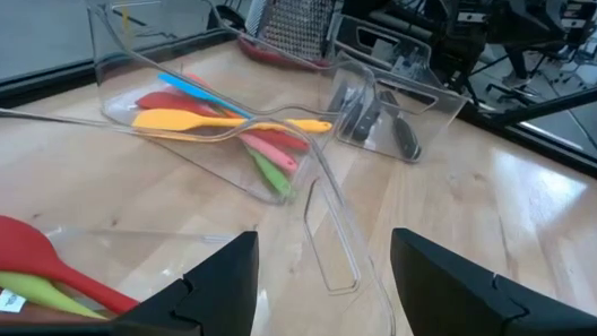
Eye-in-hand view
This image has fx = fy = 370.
Q1. The spot at pixel 358,282 is how far from the camera in cm?
A1. 29.4

Q2. dist the spot at pixel 537,36 to the spot at pixel 358,282 in cm?
A2. 38.4

Q3. So how far is the table at 325,255 from the spot at pixel 106,316 in cm?
A3. 17.0

Q4. Depth estimate for the table at 325,255, please. Use cm.
A4. 30.7

